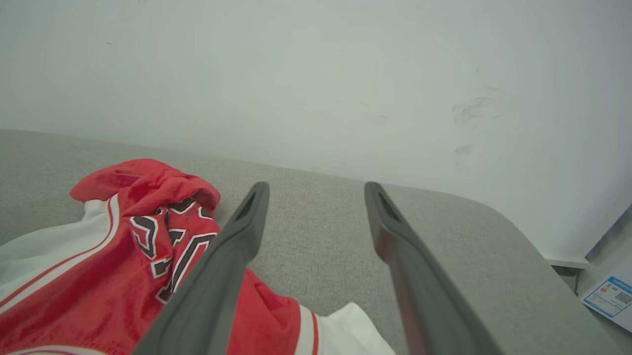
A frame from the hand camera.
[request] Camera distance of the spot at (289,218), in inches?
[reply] Approximately 11.9 inches.
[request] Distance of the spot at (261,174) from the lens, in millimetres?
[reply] Approximately 402 millimetres.
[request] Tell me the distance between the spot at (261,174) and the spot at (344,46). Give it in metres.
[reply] Approximately 0.317 metres.
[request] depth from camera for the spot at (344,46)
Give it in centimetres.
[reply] Approximately 49.5 centimetres.
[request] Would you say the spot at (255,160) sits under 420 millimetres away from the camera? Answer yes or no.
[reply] No.
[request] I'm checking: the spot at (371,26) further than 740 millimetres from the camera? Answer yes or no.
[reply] No.
